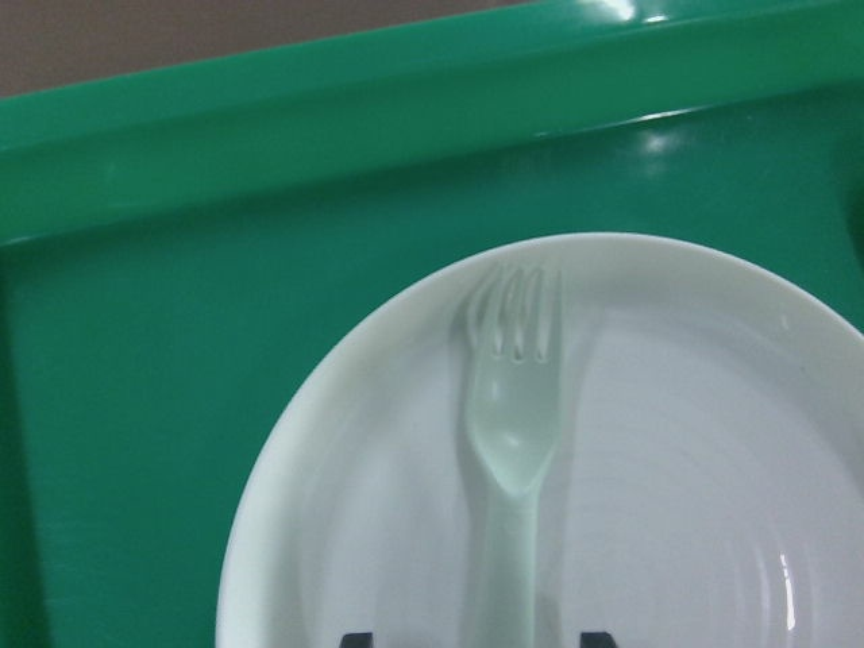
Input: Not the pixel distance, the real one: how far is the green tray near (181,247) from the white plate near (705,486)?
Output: 15.5cm.
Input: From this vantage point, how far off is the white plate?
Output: 16.6cm.
